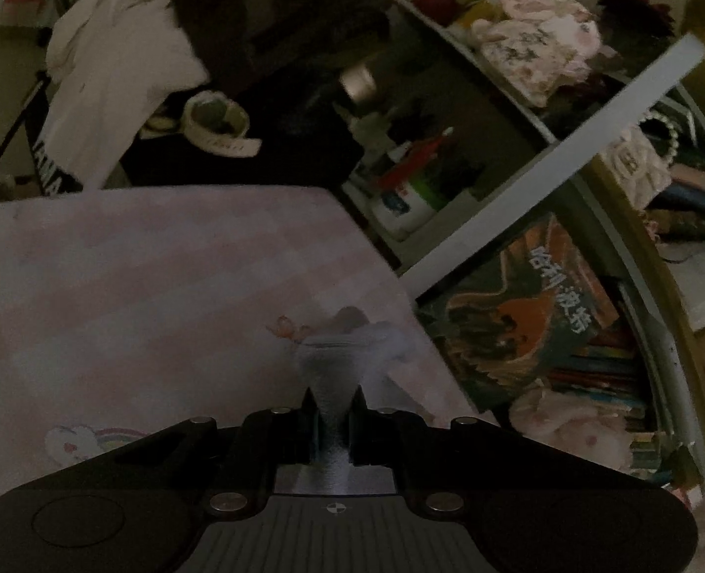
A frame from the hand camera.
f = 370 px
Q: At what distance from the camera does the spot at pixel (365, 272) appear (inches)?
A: Roughly 18.1 inches from the viewpoint.
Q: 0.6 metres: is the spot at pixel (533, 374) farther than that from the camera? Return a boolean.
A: False
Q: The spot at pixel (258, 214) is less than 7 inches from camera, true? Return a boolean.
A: False
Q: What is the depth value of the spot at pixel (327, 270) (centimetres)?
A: I'd estimate 39.5 centimetres.
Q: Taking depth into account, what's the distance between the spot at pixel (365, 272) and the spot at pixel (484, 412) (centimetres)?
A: My estimate is 25.6 centimetres.
